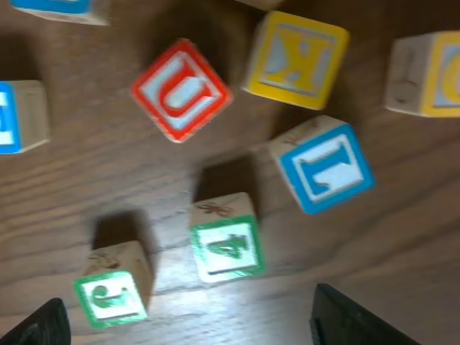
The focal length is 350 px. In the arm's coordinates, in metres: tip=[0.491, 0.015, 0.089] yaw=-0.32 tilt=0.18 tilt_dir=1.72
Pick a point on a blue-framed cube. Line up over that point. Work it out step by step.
Blue-framed cube: at (318, 151)
Where the gripper would land: (191, 230)
Offset right in the picture ~ 0.051 m
Offset up in the picture ~ 0.037 m
Picture right, in the arm's axes = (cos(yaw), sin(yaw)) = (cos(-0.32), sin(-0.32)) = (0.949, -0.315)
Picture up, in the arm's axes = (-sin(yaw), cos(yaw)) = (0.315, 0.949)
Move = offset right * picture right + offset up * picture up = 0.051 * (0.949, -0.315) + 0.037 * (0.315, 0.949) = (0.060, 0.019) m
Goal = tip + move = (0.491, 0.015) + (0.060, 0.019) = (0.551, 0.034) m
Length of the move = sqrt(0.060**2 + 0.019**2) = 0.063 m
Lined up already (within 0.02 m)? 0.063 >= 0.02, so no
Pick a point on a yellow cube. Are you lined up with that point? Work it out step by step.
Yellow cube: at (302, 43)
Where the gripper would land: (191, 230)
Offset right in the picture ~ 0.041 m
Offset up in the picture ~ 0.078 m
Picture right, in the arm's axes = (cos(yaw), sin(yaw)) = (cos(-0.32), sin(-0.32)) = (0.949, -0.315)
Picture up, in the arm's axes = (-sin(yaw), cos(yaw)) = (0.315, 0.949)
Move = offset right * picture right + offset up * picture up = 0.041 * (0.949, -0.315) + 0.078 * (0.315, 0.949) = (0.063, 0.061) m
Goal = tip + move = (0.491, 0.015) + (0.063, 0.061) = (0.554, 0.076) m
Length of the move = sqrt(0.063**2 + 0.061**2) = 0.088 m
Lined up (within 0.02 m)? 0.088 >= 0.02, so no
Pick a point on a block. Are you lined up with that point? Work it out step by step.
Block: at (452, 66)
Where the gripper would land: (191, 230)
Offset right in the picture ~ 0.098 m
Offset up in the picture ~ 0.070 m
Picture right, in the arm's axes = (cos(yaw), sin(yaw)) = (cos(-0.32), sin(-0.32)) = (0.949, -0.315)
Picture up, in the arm's axes = (-sin(yaw), cos(yaw)) = (0.315, 0.949)
Move = offset right * picture right + offset up * picture up = 0.098 * (0.949, -0.315) + 0.070 * (0.315, 0.949) = (0.115, 0.036) m
Goal = tip + move = (0.491, 0.015) + (0.115, 0.036) = (0.606, 0.051) m
Length of the move = sqrt(0.115**2 + 0.036**2) = 0.121 m
Lined up (within 0.02 m)? 0.121 >= 0.02, so no
